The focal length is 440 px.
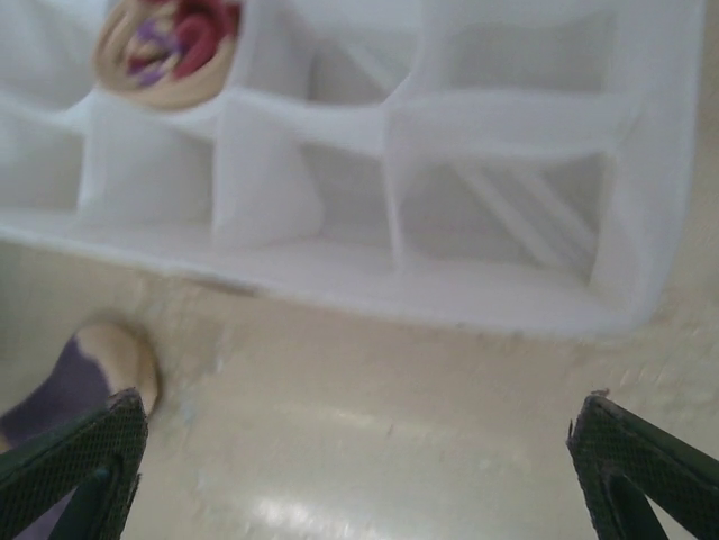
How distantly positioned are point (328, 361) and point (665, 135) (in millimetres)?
209

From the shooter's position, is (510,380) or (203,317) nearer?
(510,380)

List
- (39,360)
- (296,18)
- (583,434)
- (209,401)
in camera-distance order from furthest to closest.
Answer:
(39,360)
(209,401)
(296,18)
(583,434)

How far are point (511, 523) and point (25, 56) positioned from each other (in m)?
0.357

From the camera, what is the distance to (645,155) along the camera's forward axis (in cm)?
21.1

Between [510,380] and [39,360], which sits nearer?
[510,380]

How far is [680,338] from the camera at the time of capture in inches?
8.05

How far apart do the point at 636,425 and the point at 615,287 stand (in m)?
0.159

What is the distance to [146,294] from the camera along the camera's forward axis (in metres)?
0.310

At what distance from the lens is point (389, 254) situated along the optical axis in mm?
243

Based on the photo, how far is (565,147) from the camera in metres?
0.222

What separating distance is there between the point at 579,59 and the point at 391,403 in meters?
0.206

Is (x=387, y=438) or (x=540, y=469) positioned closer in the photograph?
(x=540, y=469)

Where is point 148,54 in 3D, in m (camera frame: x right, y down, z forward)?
(-0.098, -0.100, 0.207)

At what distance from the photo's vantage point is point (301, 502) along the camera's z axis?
0.873 ft

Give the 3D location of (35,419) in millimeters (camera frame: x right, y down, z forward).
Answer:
(-238, 112, 324)

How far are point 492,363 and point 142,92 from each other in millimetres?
217

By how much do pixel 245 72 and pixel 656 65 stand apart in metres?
0.194

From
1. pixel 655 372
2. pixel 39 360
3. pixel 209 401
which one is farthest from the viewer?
pixel 39 360

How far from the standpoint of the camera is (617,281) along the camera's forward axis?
214mm

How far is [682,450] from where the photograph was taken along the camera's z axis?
0.225 feet

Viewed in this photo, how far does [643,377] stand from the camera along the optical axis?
20.9cm

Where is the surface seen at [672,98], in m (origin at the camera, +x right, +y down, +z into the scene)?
(0.150, -0.080, 0.208)
